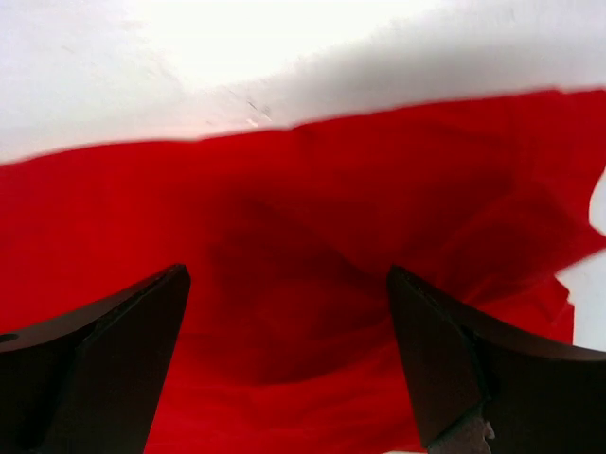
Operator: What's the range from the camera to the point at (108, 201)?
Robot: Looks like 16.6 centimeters.
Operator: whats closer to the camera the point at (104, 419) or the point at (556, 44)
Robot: The point at (104, 419) is nearer.
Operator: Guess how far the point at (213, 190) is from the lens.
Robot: Maybe 15.9 centimeters.
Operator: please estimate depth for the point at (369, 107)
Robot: It's roughly 14.0 centimeters from the lens.
